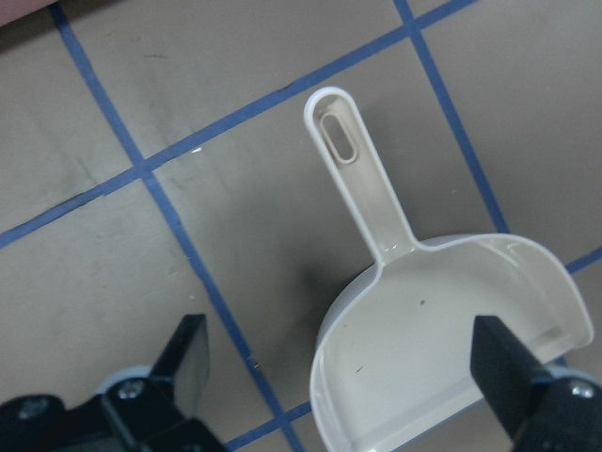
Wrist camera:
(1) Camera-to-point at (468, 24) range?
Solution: Its depth is about 35.6 cm.
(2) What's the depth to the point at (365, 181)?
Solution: I'd say 36.0 cm.
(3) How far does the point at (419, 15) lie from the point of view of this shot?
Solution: 35.4 cm.
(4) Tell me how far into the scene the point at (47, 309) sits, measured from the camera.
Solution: About 35.4 cm from the camera.
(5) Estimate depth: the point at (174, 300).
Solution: 35.8 cm or so.
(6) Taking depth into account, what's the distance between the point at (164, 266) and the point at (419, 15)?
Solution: 29.3 cm
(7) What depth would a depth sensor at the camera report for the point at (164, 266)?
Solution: The point at (164, 266) sits about 35.6 cm away.
